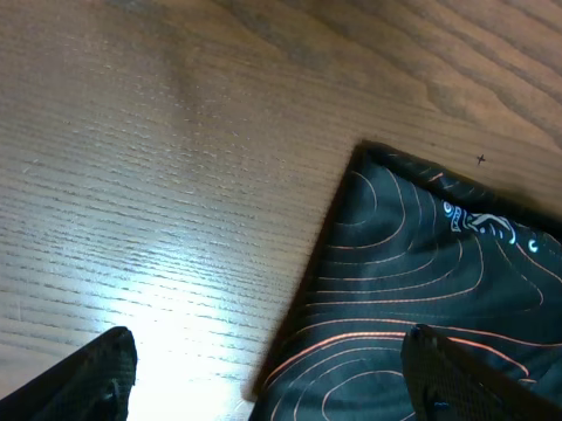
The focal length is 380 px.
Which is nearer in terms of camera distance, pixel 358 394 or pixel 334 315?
pixel 334 315

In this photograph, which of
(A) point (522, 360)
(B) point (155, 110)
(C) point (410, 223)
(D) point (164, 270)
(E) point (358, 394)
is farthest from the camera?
(A) point (522, 360)

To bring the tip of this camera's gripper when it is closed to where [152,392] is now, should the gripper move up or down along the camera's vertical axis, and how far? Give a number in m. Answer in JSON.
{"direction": "down", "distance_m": 0.071}

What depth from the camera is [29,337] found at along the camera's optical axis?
191 mm

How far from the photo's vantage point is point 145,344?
0.207 metres

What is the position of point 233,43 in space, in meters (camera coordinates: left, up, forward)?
(0.022, 0.077, 0.176)

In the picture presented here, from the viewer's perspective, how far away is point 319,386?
9.44 inches

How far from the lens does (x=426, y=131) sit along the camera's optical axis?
0.210 meters

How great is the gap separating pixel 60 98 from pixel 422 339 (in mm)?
171

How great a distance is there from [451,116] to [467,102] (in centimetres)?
1.2

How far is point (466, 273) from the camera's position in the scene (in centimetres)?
24.1

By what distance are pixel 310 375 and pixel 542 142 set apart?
19.9cm

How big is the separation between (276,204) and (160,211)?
5.9 cm

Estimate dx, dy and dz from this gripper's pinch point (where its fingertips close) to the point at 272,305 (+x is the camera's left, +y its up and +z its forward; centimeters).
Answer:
(0.2, -2.1, 12.3)

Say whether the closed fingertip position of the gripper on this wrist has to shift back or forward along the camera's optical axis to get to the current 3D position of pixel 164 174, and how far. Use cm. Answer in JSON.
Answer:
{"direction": "forward", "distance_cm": 9.0}

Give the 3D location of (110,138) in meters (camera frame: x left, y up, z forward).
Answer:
(0.080, 0.034, 0.175)

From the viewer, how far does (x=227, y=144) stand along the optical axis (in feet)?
0.615

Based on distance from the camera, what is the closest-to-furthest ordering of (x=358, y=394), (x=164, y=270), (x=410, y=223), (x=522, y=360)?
(x=164, y=270)
(x=410, y=223)
(x=358, y=394)
(x=522, y=360)

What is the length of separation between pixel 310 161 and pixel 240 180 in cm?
3.8

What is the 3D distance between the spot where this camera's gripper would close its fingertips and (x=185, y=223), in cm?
11.2

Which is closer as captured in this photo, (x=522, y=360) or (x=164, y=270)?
(x=164, y=270)

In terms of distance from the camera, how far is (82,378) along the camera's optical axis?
0.072 metres

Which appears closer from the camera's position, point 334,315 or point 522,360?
point 334,315

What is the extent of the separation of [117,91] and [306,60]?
0.090 meters

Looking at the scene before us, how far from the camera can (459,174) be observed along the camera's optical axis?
8.75 inches

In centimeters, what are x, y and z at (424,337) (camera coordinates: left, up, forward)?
(-3.4, -3.0, 9.0)

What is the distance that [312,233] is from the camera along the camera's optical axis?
0.211 metres
